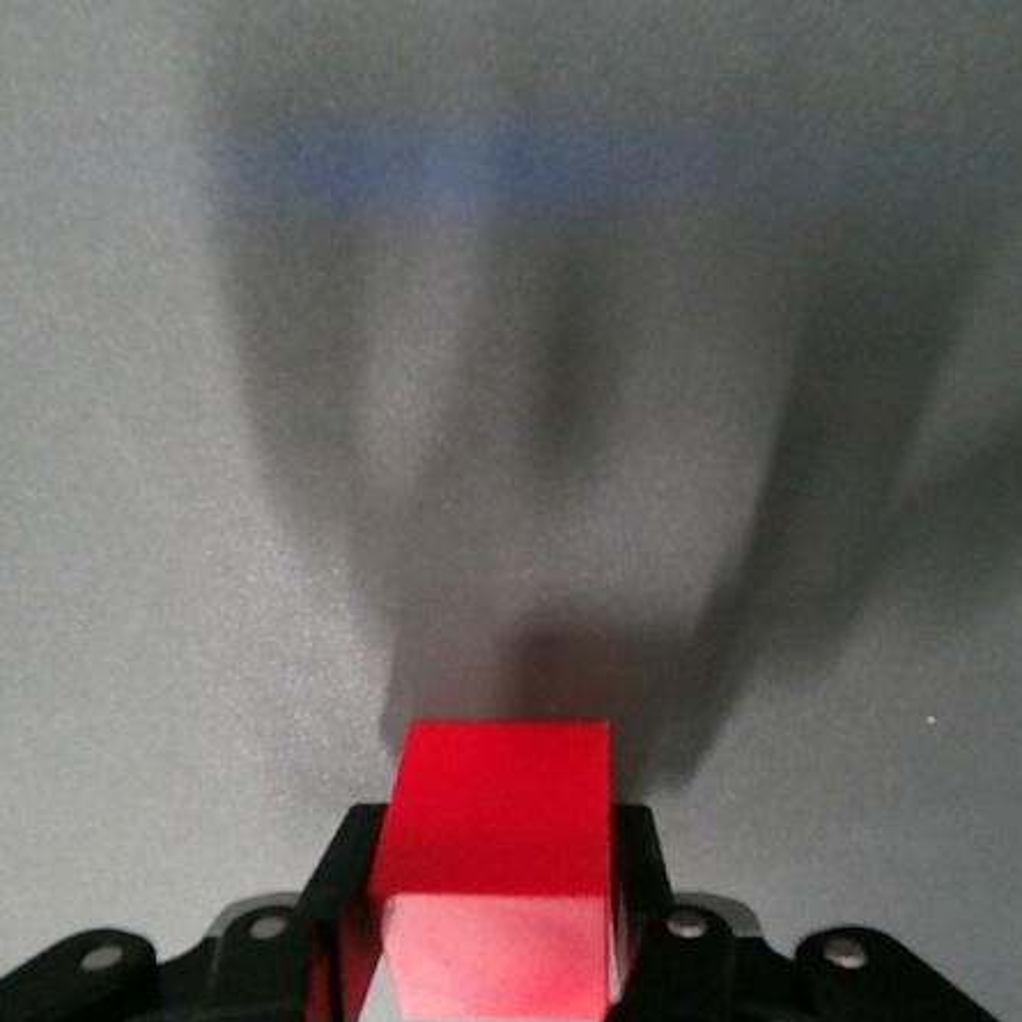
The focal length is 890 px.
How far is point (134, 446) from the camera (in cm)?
12.9
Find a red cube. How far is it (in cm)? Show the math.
Location: (499, 862)
Edge pixels: (492, 722), (492, 1018)
Apparent size = 1018 - 722 = 296 px
True size: about 4.7 cm
Depth = focal length * true size / apparent size = 890 * 4.7 / 296 = 14.1 cm
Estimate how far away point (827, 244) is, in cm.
10.8
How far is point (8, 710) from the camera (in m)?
0.161
